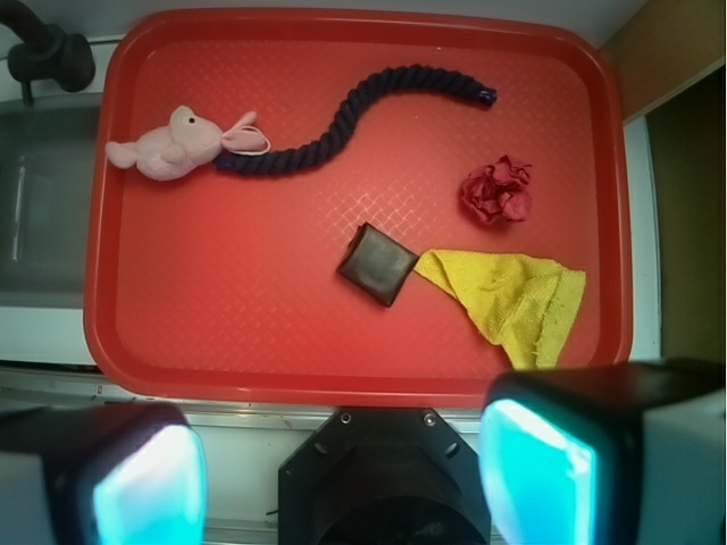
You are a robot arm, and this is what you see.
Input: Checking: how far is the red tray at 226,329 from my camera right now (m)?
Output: 0.267 metres
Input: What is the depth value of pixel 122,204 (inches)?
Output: 10.8 inches
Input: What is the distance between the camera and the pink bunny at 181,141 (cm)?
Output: 25.0 centimetres
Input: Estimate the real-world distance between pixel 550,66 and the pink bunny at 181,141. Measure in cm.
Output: 28.7 centimetres
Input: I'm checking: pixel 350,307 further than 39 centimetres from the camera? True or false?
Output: false
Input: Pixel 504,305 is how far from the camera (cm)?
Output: 26.3 centimetres
